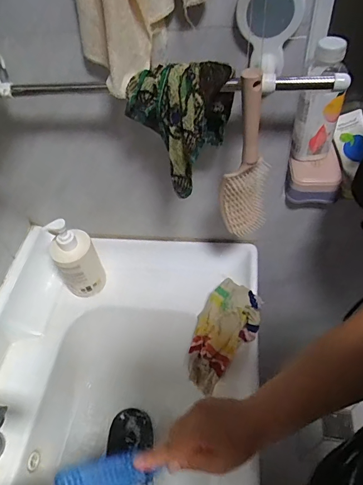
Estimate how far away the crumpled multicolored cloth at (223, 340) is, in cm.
64.7
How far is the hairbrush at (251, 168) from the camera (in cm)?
50.8
